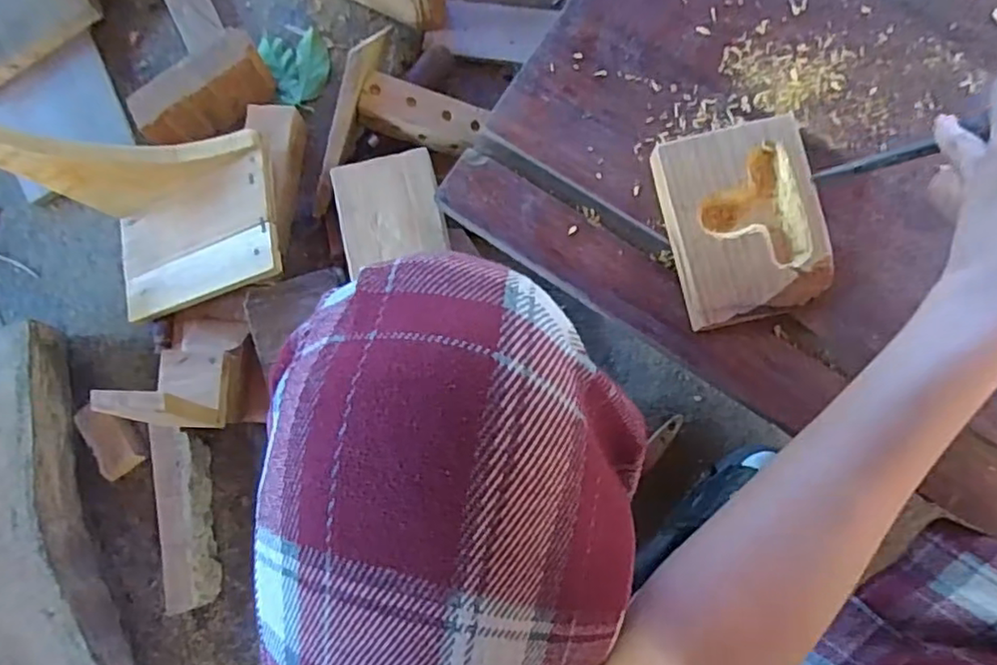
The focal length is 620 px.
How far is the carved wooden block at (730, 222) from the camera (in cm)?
46.8
